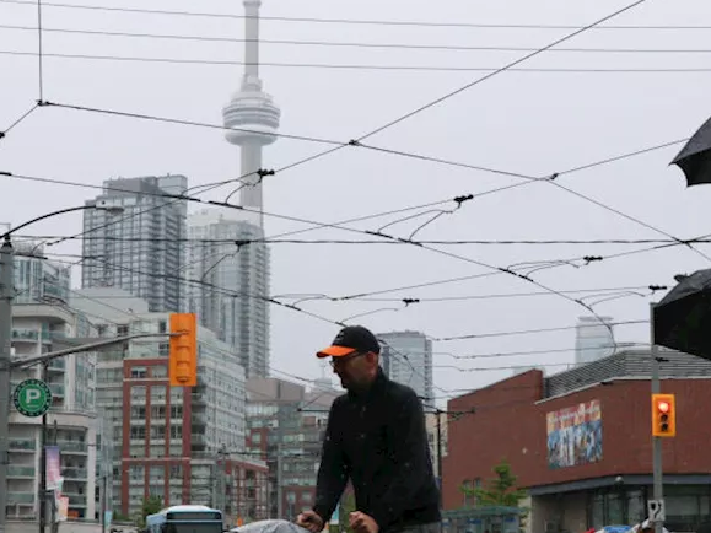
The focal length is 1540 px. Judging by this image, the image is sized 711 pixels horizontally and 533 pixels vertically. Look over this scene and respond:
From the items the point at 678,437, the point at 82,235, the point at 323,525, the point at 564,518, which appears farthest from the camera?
the point at 564,518

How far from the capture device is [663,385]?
62663 mm

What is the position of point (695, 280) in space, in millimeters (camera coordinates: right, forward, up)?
(1456, 6674, -62)

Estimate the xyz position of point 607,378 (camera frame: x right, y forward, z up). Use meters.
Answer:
(10.73, 66.19, -4.80)

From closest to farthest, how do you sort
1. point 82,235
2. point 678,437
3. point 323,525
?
point 323,525 → point 82,235 → point 678,437

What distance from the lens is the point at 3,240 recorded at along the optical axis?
98.4ft

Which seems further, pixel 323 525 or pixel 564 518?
pixel 564 518

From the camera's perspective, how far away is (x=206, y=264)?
4817cm

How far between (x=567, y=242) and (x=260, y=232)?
71.8 ft

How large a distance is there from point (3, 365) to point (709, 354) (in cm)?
2354

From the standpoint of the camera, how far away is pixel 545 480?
73.3 meters

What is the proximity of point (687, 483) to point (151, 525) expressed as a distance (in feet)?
78.2

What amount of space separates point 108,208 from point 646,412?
39318mm

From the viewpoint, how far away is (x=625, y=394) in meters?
63.3

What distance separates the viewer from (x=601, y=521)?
69511 millimetres

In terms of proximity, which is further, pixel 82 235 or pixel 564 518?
pixel 564 518

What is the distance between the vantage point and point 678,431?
62.8 m

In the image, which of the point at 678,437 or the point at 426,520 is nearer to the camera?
the point at 426,520

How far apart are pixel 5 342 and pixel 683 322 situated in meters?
23.8

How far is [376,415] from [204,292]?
49518mm

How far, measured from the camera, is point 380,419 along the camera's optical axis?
7136 millimetres

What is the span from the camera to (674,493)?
211 ft

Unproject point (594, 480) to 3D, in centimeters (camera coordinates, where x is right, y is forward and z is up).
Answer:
(1024, 6633, -919)
